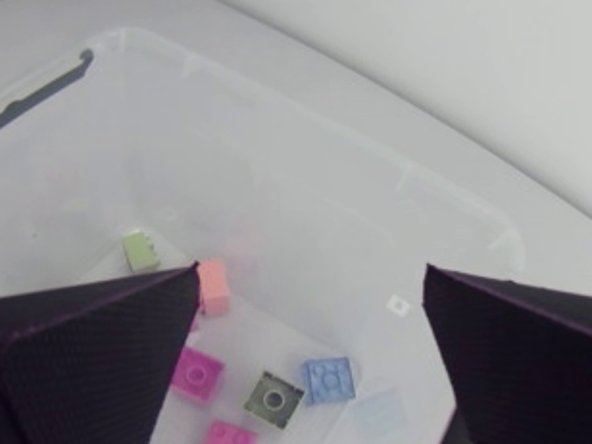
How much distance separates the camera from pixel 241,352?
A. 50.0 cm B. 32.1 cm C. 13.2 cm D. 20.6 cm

B.

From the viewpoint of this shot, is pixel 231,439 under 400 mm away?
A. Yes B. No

A.

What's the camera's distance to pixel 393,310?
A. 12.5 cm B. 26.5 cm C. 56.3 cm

B.

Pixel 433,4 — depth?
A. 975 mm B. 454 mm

B.

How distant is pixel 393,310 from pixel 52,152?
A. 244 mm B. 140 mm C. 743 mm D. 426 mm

A.

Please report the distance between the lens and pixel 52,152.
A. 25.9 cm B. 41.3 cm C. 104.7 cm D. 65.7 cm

A.

